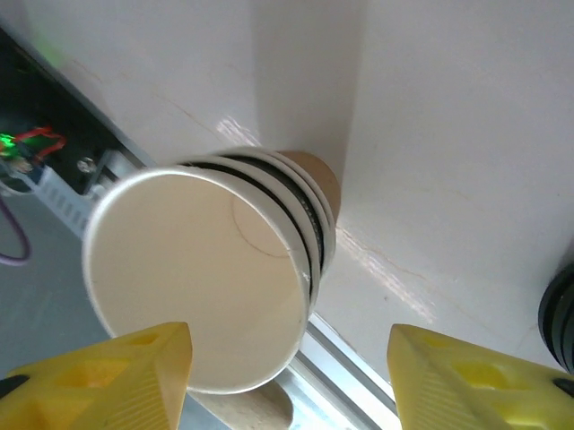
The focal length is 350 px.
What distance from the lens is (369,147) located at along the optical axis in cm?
23.7

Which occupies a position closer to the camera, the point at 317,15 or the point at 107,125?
the point at 317,15

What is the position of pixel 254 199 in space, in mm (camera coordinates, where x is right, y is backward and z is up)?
(-10, -110, 5)

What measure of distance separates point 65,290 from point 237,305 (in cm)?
30.4

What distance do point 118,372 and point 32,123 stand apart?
1.044 feet

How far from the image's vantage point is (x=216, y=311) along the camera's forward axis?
170mm

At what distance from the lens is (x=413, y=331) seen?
84mm

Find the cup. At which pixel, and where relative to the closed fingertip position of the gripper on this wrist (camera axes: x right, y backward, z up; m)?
(211, 269), offset (-0.042, -0.099, 0.004)

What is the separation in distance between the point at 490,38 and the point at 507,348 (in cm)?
20.3

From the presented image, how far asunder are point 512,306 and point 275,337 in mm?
182

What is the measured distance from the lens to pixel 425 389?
0.230 ft

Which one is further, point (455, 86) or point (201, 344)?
point (455, 86)

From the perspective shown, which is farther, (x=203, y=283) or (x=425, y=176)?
(x=425, y=176)

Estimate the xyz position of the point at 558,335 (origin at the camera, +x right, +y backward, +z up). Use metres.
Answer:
(0.151, -0.193, -0.067)

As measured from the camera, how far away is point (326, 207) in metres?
0.162

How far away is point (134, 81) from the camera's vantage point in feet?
0.921

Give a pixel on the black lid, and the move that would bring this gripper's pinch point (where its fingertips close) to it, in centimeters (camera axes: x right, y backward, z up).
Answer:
[560,318], offset (15.0, -9.8, -2.3)

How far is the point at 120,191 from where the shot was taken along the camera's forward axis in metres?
0.123

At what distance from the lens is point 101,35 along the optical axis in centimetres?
27.8
